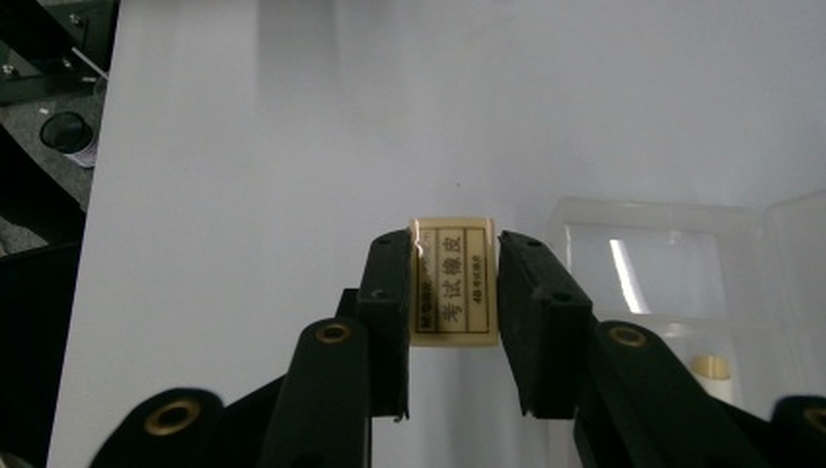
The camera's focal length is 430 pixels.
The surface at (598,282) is 0 mm above the work surface.
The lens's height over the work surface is 164 mm.
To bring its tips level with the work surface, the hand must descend 56 mm.
